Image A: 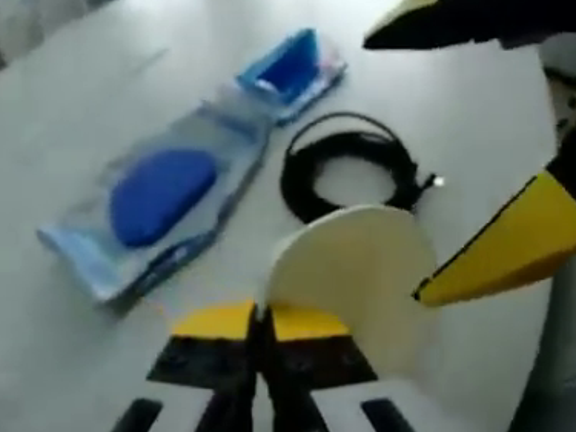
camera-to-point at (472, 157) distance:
26.4 centimetres.
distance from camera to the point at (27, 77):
49.5 centimetres.
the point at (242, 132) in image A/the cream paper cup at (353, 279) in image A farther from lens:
The point at (242, 132) in image A.
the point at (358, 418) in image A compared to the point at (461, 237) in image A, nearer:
The point at (358, 418) in image A.
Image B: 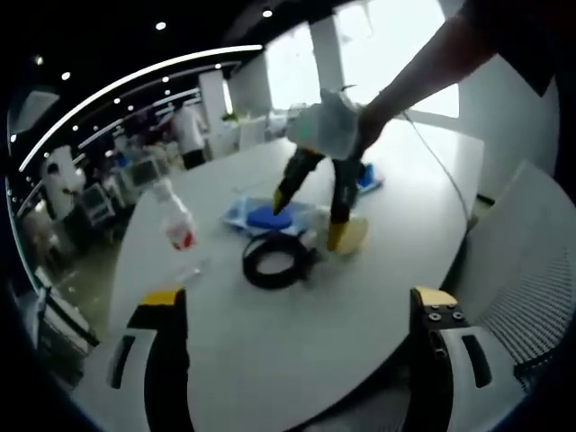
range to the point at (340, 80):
246.8 centimetres.
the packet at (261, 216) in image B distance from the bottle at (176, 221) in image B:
19.3 centimetres.
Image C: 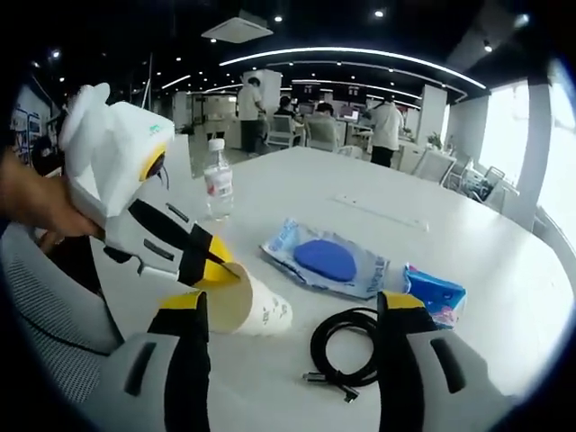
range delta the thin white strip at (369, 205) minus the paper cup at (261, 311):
38.7 centimetres.
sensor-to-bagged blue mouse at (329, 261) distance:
30.2 centimetres.
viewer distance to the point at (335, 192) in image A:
25.6 centimetres.
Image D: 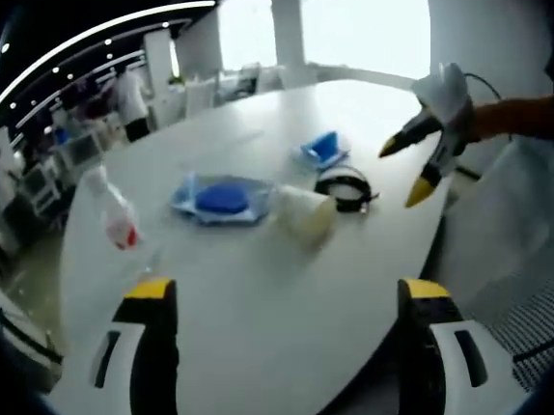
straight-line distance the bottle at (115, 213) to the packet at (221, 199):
20.1 centimetres.
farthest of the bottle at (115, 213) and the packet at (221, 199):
The packet.
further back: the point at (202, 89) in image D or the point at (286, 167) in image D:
The point at (202, 89) in image D.
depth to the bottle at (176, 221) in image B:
25.5 centimetres.
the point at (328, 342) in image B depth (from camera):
18.8 centimetres.
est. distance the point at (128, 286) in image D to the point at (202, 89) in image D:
168.6 centimetres.
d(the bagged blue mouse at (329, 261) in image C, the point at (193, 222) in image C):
22.1 centimetres.
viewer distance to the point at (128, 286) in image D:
24.9 centimetres.
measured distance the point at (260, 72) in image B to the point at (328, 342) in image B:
527.7 centimetres.
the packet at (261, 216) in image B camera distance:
41.3 centimetres.
